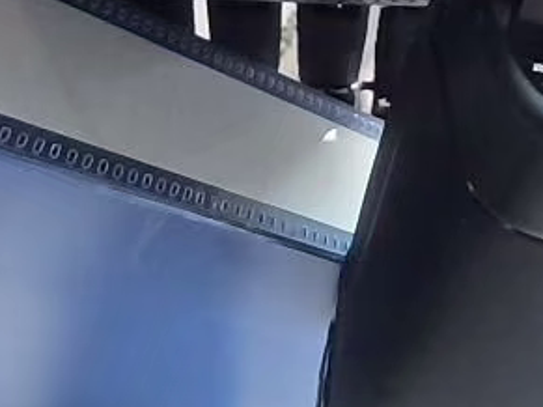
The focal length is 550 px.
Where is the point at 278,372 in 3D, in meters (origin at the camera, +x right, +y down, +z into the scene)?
(0.002, 0.040, 0.138)

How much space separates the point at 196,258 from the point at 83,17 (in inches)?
1.70

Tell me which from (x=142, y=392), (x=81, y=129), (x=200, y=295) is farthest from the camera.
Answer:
(x=142, y=392)

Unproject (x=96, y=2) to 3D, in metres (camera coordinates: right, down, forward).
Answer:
(-0.028, -0.032, 0.092)

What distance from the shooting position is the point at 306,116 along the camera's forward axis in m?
0.102

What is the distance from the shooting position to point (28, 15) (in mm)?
87

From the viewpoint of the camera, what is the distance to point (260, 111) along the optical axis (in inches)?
3.85

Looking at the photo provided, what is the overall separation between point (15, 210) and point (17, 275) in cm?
2.4

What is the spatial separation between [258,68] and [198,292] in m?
0.045

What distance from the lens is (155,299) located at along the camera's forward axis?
11.7 cm

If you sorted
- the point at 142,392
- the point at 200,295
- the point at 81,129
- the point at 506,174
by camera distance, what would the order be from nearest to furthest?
the point at 506,174, the point at 81,129, the point at 200,295, the point at 142,392

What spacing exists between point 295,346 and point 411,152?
0.276 ft

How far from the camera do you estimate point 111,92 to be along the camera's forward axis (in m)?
0.089

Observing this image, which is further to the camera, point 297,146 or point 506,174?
point 297,146

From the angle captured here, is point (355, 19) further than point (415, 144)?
Yes

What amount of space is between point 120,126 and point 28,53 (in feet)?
0.053

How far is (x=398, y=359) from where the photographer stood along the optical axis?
5.6cm

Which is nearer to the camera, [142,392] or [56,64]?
[56,64]

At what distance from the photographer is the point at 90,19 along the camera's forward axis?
0.296 ft

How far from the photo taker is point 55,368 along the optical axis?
0.146 metres

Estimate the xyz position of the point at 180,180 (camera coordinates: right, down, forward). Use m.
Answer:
(-0.014, -0.004, 0.089)

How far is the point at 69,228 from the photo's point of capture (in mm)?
96
